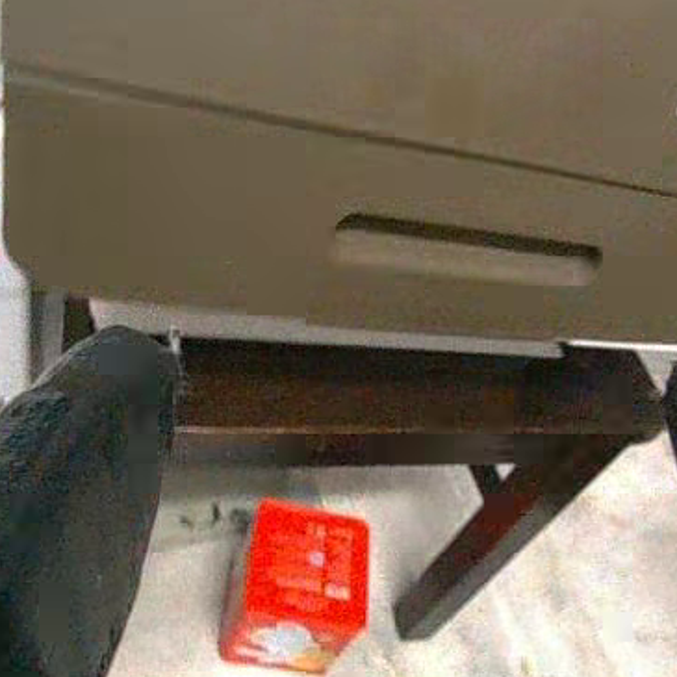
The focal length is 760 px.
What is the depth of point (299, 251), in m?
0.286
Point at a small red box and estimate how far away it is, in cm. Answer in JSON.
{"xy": [299, 583], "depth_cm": 67.9}
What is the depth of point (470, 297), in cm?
31.9
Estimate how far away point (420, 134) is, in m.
0.262
